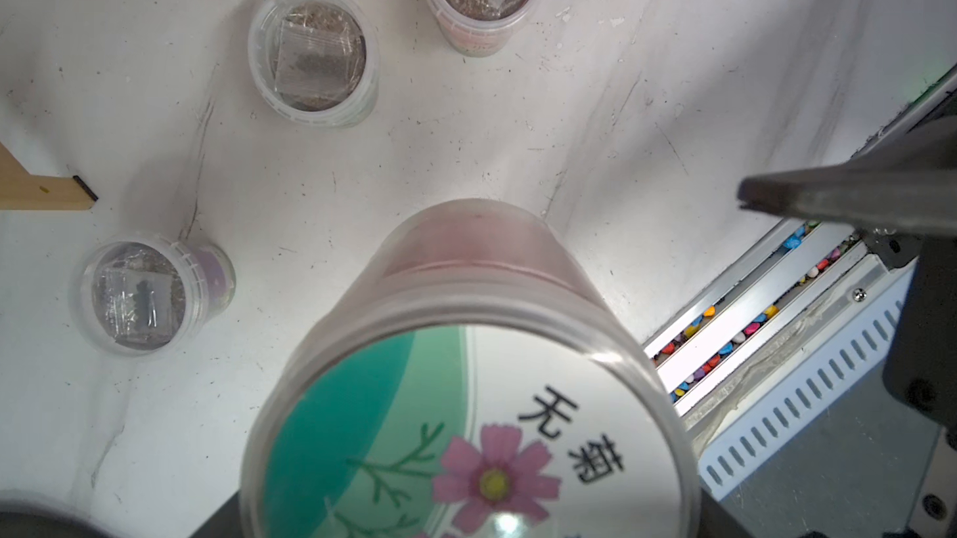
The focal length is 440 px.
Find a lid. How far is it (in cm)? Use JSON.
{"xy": [467, 501], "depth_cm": 7.8}
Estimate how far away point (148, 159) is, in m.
0.301
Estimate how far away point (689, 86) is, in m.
0.318
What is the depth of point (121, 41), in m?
0.295
